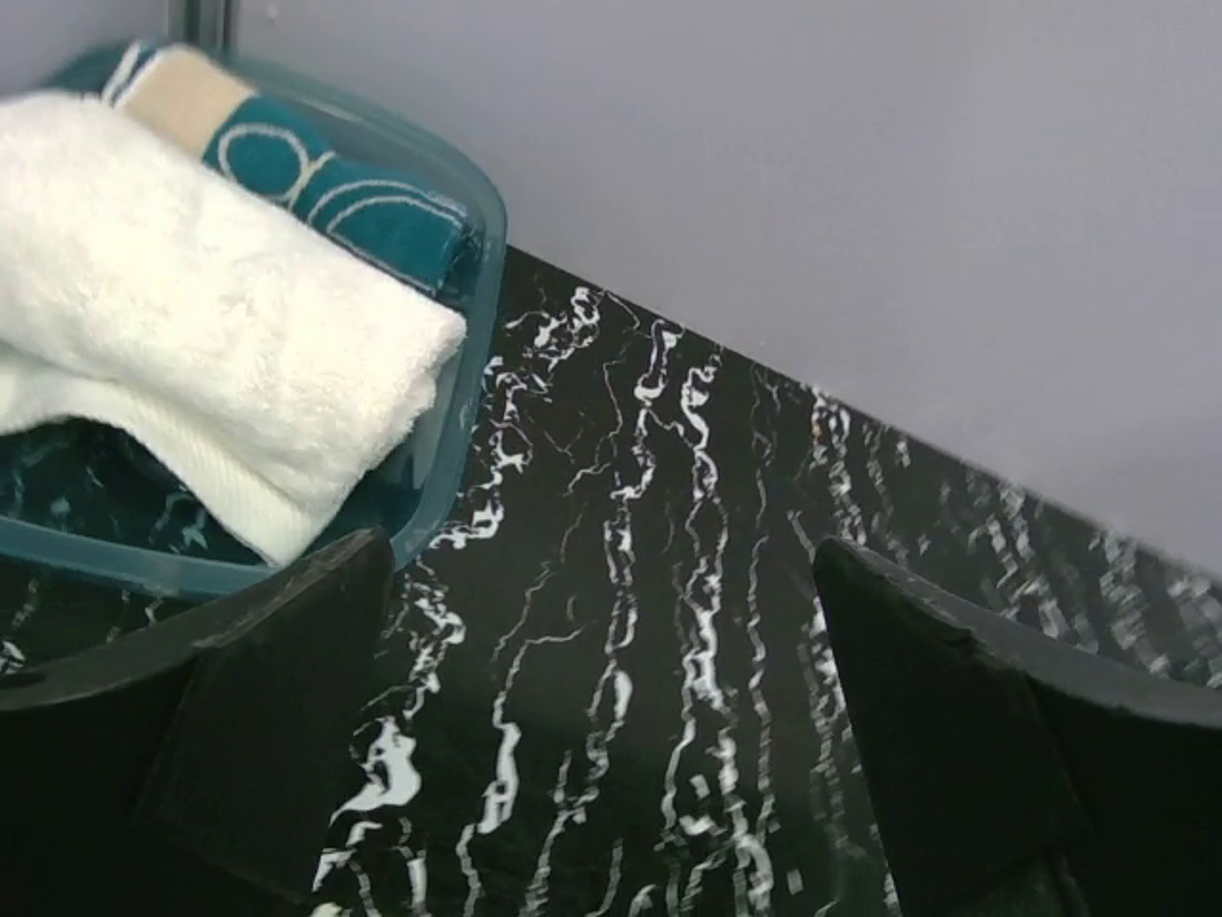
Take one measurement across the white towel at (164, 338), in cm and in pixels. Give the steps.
Real size ≈ 12.7 cm
Opposite edges: (114, 424), (251, 194)
Size in the image = √((251 - 114)² + (424 - 194)²) = 268 px
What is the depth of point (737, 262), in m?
0.585
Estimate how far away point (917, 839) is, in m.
0.103
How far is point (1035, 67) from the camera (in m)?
0.453
